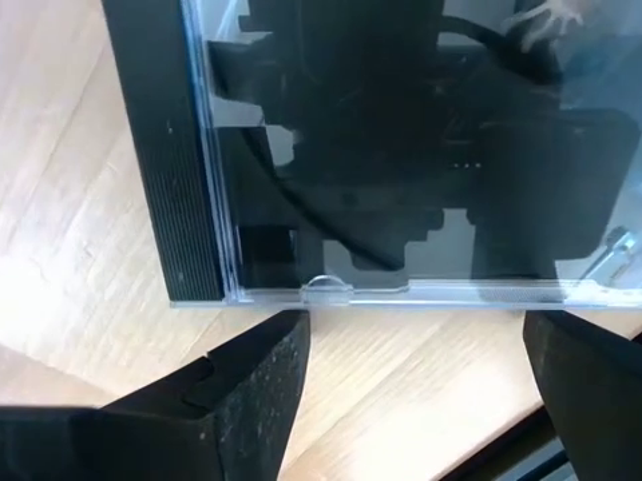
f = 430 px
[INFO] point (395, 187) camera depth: 0.089 meters
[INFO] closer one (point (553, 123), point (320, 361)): point (553, 123)
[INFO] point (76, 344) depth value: 0.108 meters
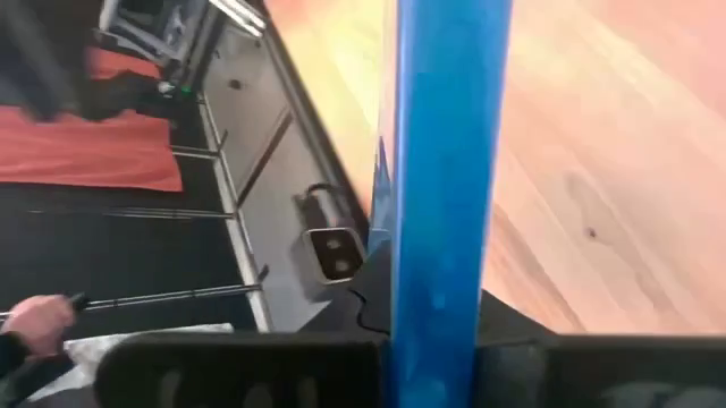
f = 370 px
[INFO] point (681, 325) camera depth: 0.151 meters
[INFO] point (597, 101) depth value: 0.175 meters
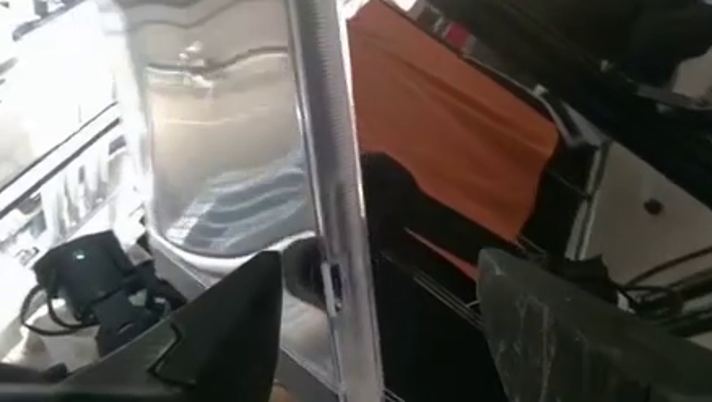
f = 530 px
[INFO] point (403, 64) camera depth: 2.995 meters
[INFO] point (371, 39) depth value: 3.037 meters
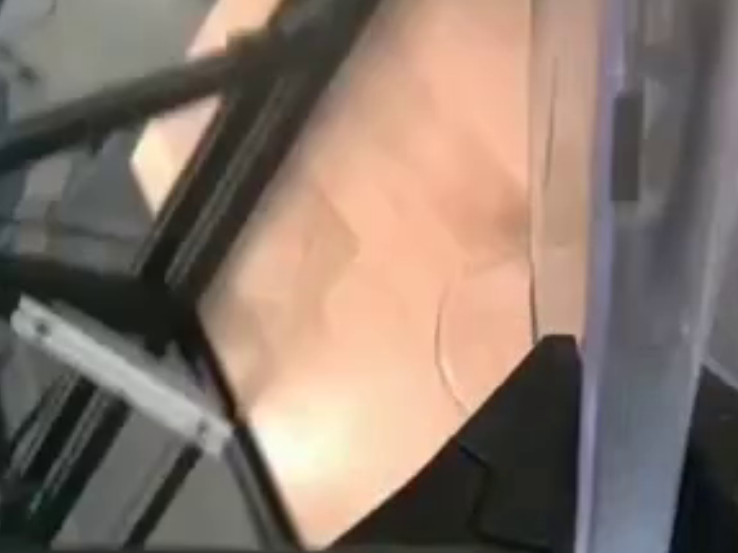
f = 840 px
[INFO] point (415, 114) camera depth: 0.474 meters
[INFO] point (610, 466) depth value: 0.080 meters
